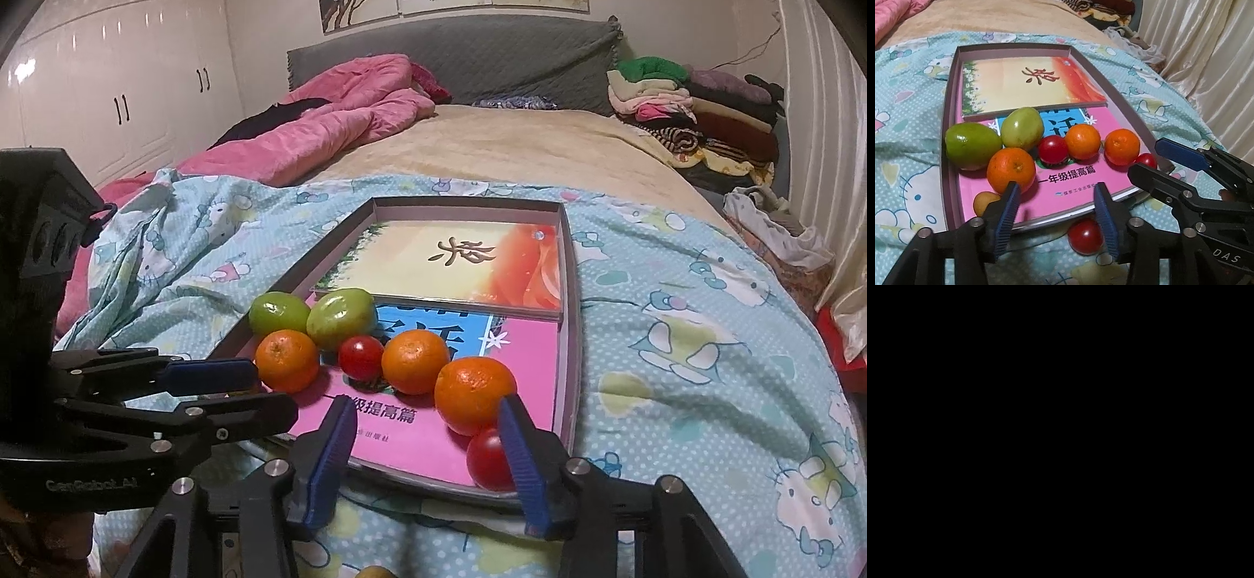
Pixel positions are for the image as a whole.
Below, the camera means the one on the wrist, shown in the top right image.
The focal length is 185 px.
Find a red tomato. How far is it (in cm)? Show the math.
Location: (1053, 148)
Edge pixels: (1050, 135), (1055, 165)
Apparent span = √((1055 - 1050)² + (165 - 135)²) = 30 px
Physical span ≈ 2.8 cm
Depth = focal length × physical span / apparent span = 185 × 2.8 / 30 = 17.3 cm
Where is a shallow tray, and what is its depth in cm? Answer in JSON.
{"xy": [951, 198], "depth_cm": 12.4}
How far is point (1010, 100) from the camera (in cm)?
22.0
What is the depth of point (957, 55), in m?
0.249
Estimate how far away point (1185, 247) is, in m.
0.053
